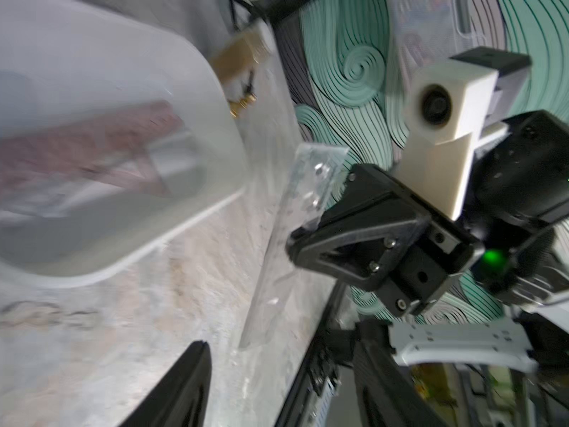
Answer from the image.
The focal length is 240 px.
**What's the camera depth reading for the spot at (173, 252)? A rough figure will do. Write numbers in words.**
Twenty-six centimetres.

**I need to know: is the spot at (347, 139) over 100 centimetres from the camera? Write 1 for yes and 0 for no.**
0

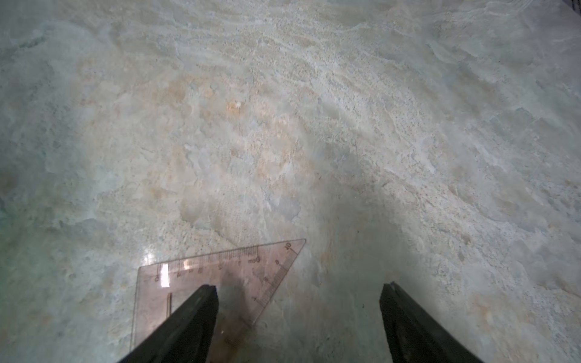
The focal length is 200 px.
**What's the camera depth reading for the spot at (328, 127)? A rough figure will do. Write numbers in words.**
Seventeen centimetres.

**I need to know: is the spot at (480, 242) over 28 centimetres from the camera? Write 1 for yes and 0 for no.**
0

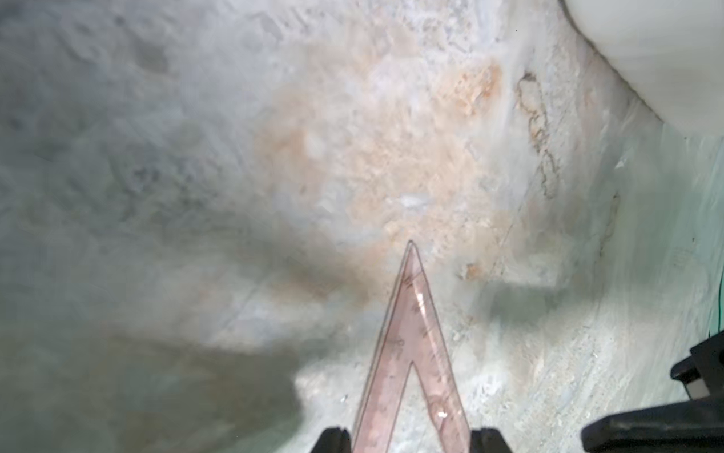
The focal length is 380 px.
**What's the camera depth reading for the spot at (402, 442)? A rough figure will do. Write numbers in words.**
Thirteen centimetres.

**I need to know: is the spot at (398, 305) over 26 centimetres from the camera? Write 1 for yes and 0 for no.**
0

